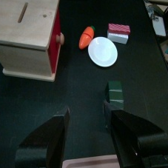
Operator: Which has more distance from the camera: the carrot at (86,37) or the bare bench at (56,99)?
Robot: carrot
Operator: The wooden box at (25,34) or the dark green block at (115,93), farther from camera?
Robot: dark green block
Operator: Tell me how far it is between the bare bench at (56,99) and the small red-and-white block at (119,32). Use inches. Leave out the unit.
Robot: 11.9
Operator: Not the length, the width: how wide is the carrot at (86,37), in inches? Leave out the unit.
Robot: 1.4
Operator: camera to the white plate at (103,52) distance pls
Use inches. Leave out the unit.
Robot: 16.5
